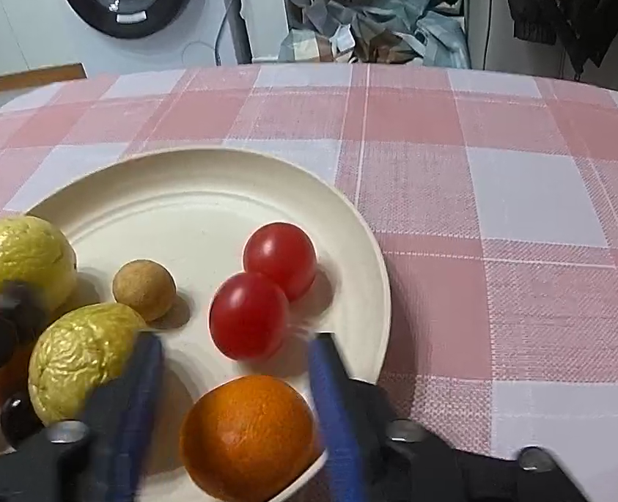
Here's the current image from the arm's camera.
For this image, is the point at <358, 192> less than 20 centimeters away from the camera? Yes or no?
No.
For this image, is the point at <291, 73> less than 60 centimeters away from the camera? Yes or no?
Yes.
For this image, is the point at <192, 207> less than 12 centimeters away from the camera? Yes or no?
No.
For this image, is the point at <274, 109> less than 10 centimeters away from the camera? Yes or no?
No.
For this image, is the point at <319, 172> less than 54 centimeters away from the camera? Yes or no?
Yes.
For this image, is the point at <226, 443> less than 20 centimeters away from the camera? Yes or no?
Yes.
